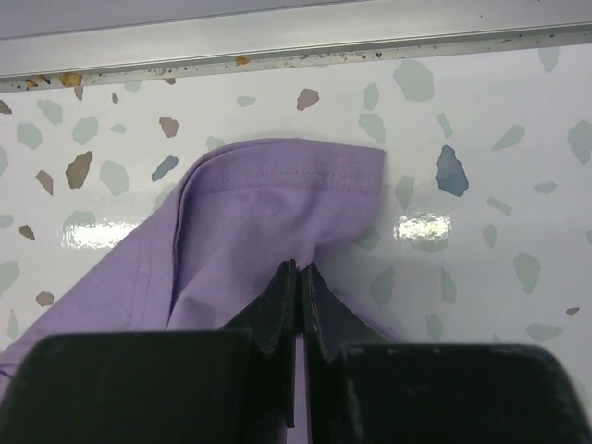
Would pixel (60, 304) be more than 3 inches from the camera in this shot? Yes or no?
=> yes
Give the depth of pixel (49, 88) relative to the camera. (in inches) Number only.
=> 7.8
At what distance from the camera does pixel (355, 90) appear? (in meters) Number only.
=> 0.159
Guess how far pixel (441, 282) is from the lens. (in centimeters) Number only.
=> 15.6
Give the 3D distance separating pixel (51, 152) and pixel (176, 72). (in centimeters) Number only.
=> 7.5
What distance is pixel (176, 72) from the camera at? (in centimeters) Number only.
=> 19.2
